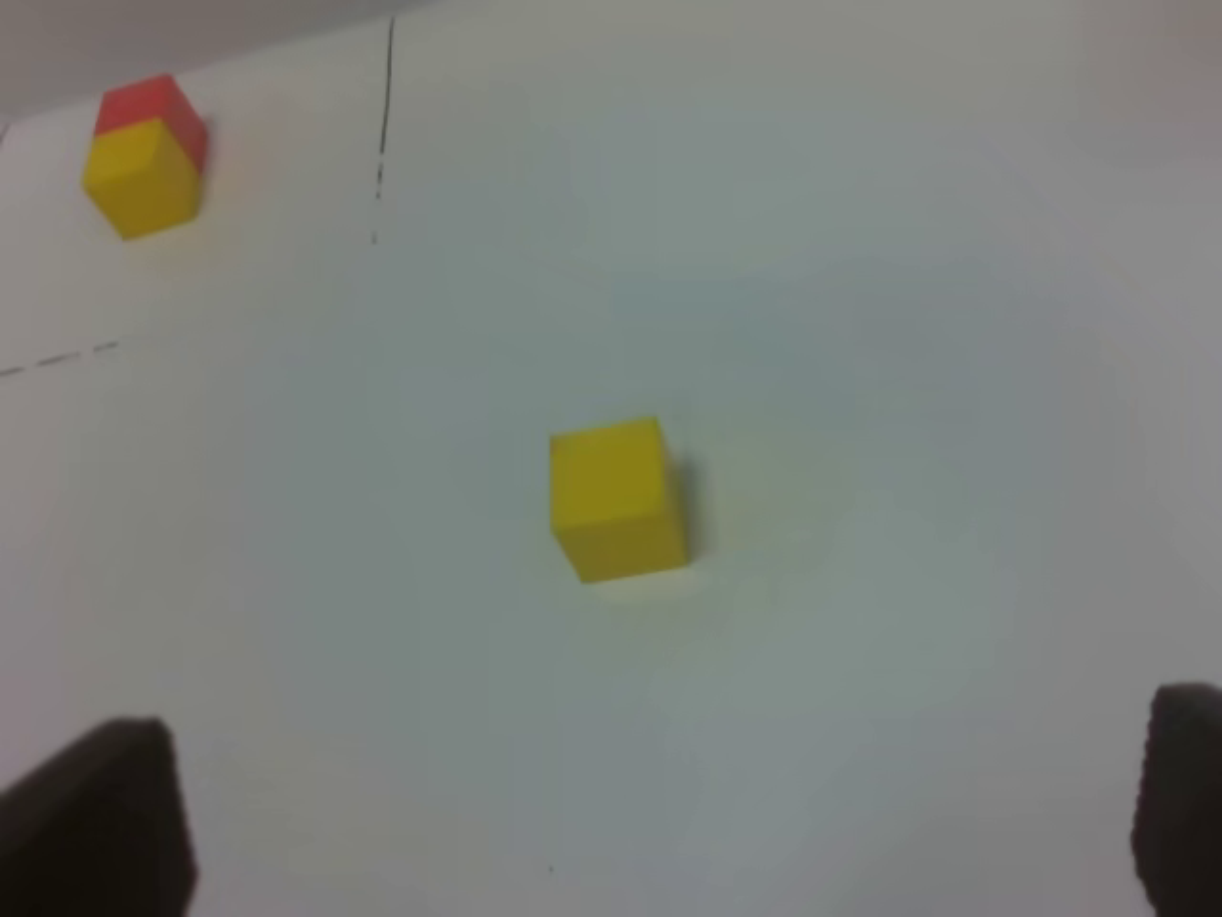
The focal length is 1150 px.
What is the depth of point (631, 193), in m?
0.529
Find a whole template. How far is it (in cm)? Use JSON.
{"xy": [144, 161], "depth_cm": 57.8}
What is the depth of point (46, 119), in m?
0.701
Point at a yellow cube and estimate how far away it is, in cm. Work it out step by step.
Location: (615, 497)
Edge pixels: (599, 428), (627, 576)
Apparent span = sqrt((627 - 599)^2 + (576 - 428)^2) = 151 px
True span ≈ 5.3 cm
Distance = focal length * true span / apparent span = 1150 * 5.3 / 151 = 40.4 cm
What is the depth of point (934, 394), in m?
0.421
